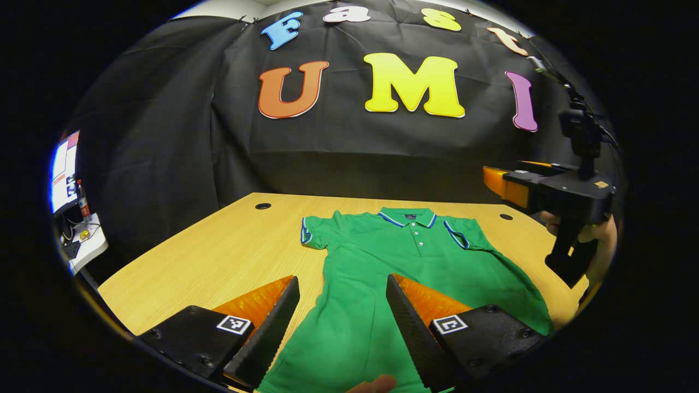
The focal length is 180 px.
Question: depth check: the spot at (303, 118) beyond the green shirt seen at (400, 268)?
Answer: Yes

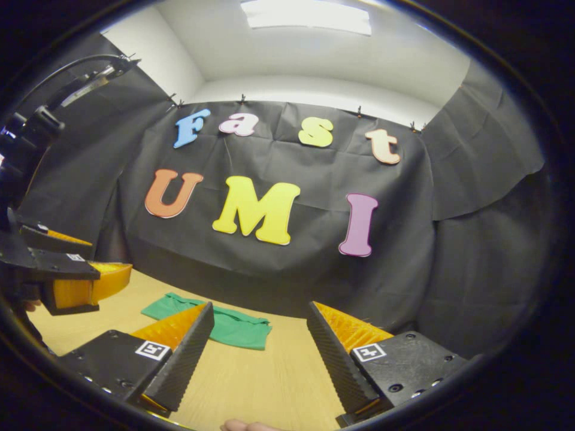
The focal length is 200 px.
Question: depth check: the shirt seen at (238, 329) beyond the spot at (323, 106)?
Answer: No

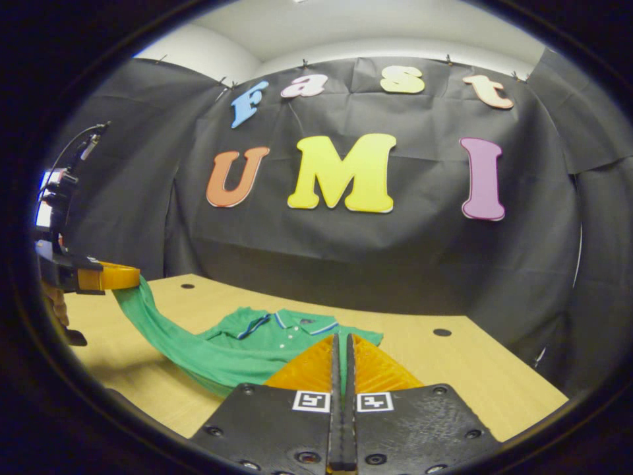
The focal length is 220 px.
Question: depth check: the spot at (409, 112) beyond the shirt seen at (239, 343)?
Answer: Yes

